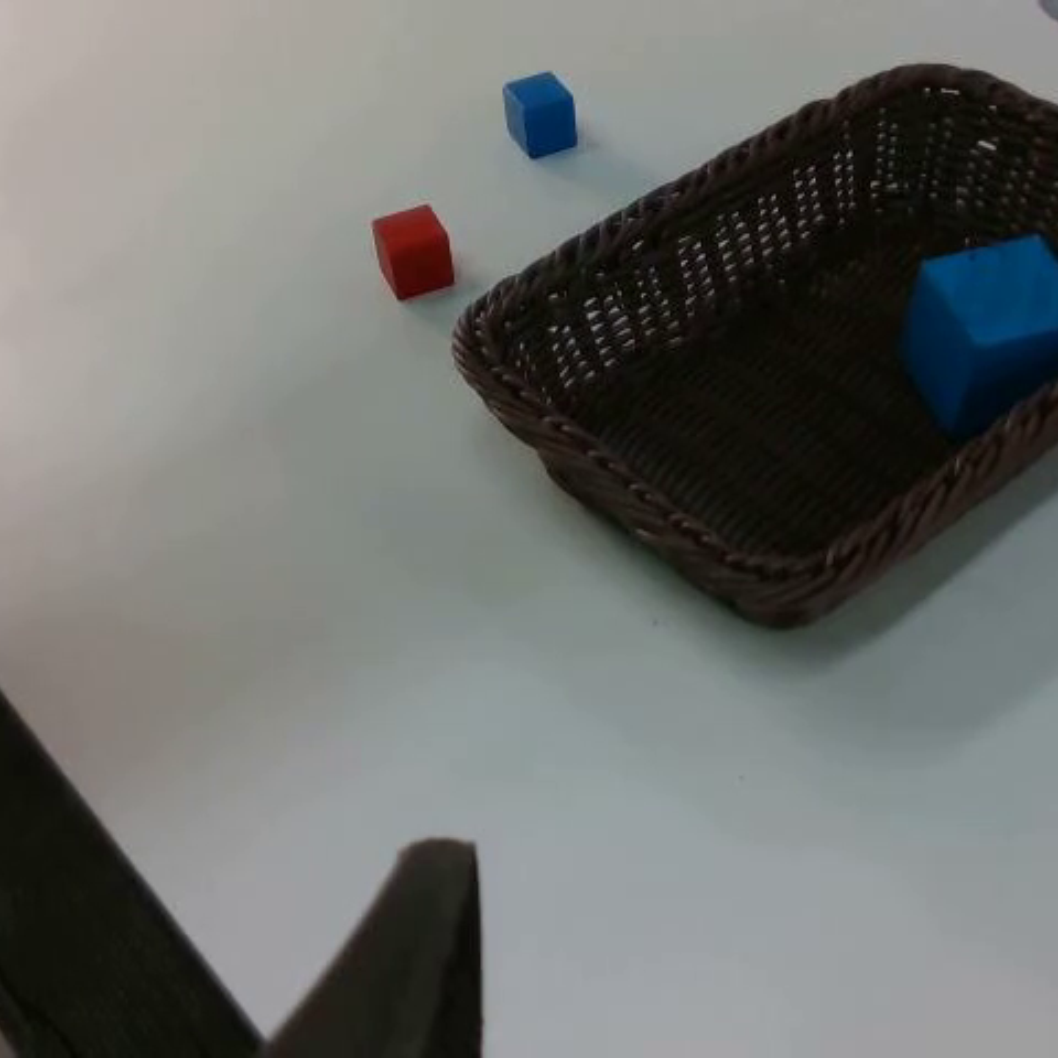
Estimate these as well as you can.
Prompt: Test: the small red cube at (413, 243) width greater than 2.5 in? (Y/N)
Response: N.

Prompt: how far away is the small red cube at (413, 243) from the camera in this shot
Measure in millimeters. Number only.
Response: 618

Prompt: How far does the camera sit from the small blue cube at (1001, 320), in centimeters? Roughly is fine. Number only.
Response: 50

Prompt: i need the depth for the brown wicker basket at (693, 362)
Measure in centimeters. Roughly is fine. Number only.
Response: 58

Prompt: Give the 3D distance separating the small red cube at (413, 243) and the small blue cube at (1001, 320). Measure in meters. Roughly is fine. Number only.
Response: 0.26

